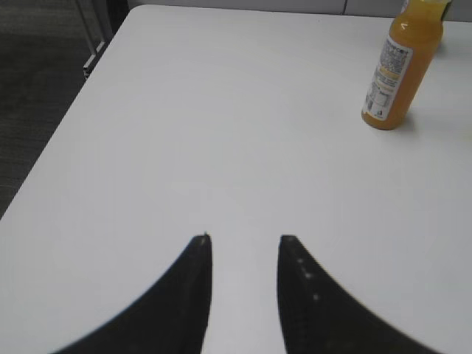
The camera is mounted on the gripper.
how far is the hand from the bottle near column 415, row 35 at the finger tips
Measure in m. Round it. 0.35
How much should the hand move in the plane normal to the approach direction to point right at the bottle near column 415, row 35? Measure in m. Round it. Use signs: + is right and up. 0.18, 0.07
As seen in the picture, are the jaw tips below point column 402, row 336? no
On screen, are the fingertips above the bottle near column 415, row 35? no
